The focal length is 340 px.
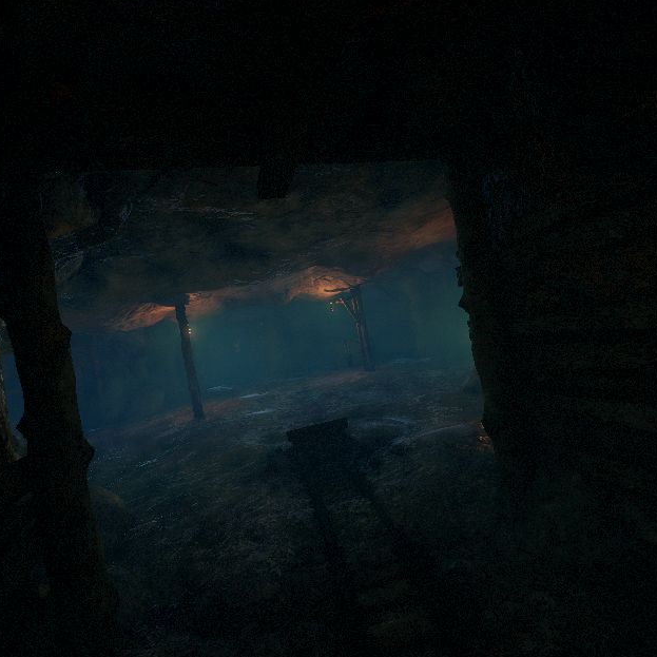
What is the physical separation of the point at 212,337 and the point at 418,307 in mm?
21488

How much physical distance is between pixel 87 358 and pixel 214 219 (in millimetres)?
14065

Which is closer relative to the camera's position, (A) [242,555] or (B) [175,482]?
(A) [242,555]

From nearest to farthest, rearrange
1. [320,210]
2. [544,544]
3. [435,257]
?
[544,544], [320,210], [435,257]

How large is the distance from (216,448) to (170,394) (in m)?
13.6

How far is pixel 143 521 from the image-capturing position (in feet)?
17.9

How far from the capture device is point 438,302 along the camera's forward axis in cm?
2006

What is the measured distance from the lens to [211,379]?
28485 millimetres

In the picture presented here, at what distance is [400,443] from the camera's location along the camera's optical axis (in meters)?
6.79

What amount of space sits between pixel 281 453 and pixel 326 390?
25.1 feet

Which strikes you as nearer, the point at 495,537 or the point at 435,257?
the point at 495,537

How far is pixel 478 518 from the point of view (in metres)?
4.01

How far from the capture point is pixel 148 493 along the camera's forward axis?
663 cm

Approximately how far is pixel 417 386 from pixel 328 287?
300 inches

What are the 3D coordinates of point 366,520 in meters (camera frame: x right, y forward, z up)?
(0.49, 4.31, -2.44)

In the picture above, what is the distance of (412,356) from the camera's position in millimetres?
21064

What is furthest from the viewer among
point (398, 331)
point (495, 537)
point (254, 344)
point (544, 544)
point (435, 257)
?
point (254, 344)

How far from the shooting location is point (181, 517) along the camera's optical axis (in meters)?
5.40

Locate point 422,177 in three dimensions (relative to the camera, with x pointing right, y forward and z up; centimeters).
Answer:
(177, 634, 283)

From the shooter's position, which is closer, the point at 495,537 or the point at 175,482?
the point at 495,537

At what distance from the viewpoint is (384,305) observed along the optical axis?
24.2m

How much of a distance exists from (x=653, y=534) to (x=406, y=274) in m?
17.1

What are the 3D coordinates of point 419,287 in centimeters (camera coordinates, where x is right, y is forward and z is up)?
(529, 1968, 240)
